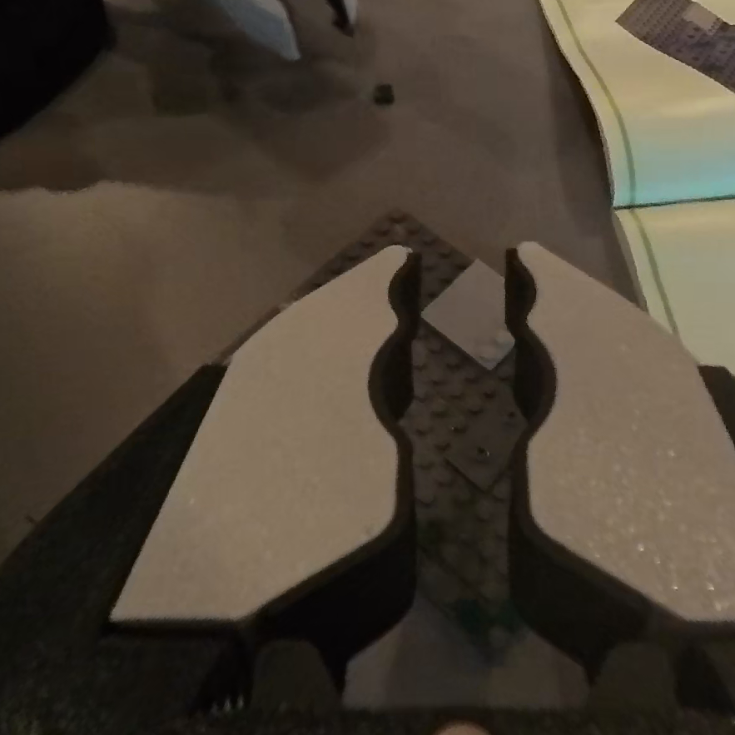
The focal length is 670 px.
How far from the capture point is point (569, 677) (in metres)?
0.189

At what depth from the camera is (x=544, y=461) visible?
7.9cm

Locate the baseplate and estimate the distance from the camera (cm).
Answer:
[459,449], 21.3 cm

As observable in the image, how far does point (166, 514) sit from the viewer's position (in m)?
0.079

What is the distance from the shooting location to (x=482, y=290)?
0.777ft

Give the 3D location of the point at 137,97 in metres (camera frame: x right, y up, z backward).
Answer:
(-0.096, 0.118, -0.294)

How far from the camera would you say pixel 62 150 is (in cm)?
28.4

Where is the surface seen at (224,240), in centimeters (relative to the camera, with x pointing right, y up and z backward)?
(-5.2, 5.0, -25.9)

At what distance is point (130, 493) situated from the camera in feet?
0.270

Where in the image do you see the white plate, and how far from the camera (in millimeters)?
[471,315], 233 millimeters

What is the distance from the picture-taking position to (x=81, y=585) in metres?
0.073

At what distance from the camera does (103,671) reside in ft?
0.218
